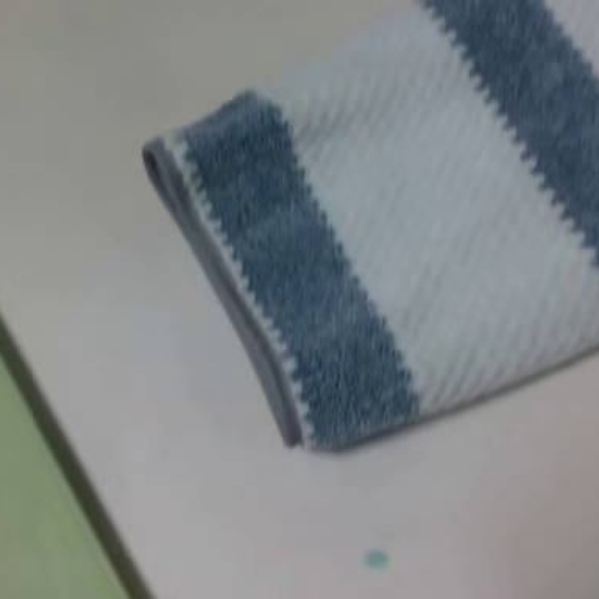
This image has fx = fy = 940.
**Along the tool's pointing axis, how far past the tip is the towel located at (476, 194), in centimetres?**
29.7

**Is the towel left or right of the gripper, and by how much, in centimetres?**
right: 10.5

